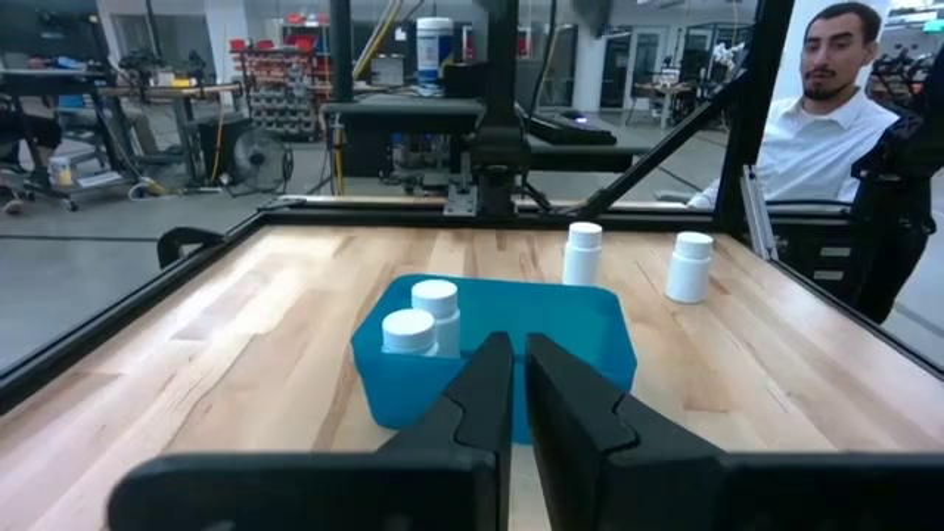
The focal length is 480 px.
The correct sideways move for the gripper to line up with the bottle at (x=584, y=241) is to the right.
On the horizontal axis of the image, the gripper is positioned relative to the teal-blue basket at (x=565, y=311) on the left.
